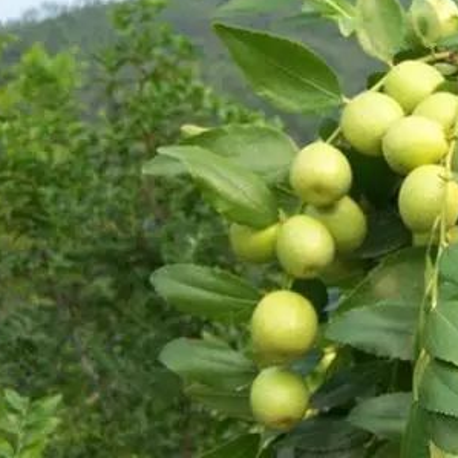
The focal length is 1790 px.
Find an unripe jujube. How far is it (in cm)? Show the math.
Position in the image: (282, 327)
Edges: (268, 362), (296, 293)
Size in the image = √((296 - 268)² + (362 - 293)²) = 74 px
Actual size ≈ 2.9 cm
Depth = focal length × actual size / size in the image = 1790 × 2.9 / 74 = 70.1 cm
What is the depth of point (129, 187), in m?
1.433
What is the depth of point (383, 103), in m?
0.714
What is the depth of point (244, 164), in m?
0.718
